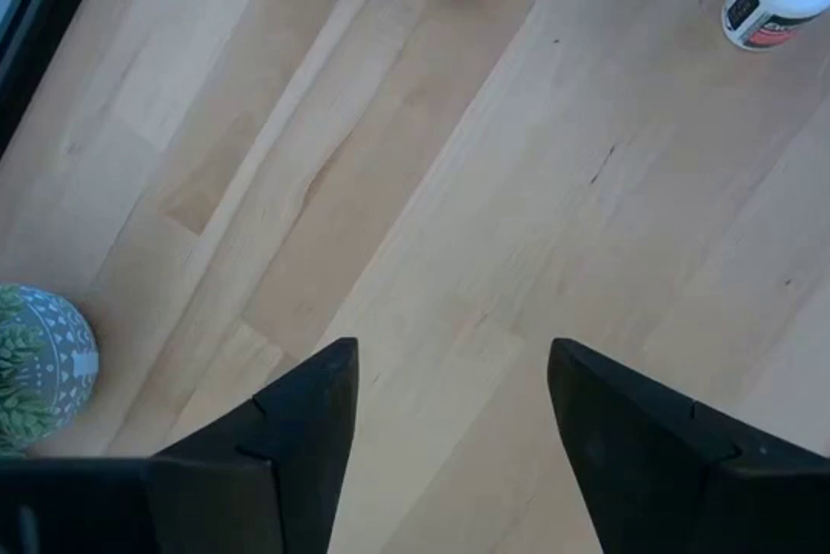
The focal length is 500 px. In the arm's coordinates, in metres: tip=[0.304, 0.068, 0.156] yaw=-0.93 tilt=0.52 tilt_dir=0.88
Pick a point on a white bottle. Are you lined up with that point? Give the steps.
White bottle: pixel (763, 22)
Where the gripper would land: (467, 364)
Gap right in the image ≈ 0.129 m
Gap up in the image ≈ 0.141 m
Image right, in the arm's axes = (cos(yaw), sin(yaw)) = (cos(-0.93), sin(-0.93)) = (0.598, -0.802)
Image up, in the arm's axes = (-sin(yaw), cos(yaw)) = (0.802, 0.598)
Move = gap right × image right + gap up × image up = 0.129 × (0.598, -0.802) + 0.141 × (0.802, 0.598) = (0.190, -0.019) m
Target = tip + move = (0.304, 0.068) + (0.190, -0.019) = (0.494, 0.049) m
Distance to move = √(0.190² + (-0.019)²) = 0.191 m
Lined up (within 0.02 m)? 0.191 ≥ 0.02, so no
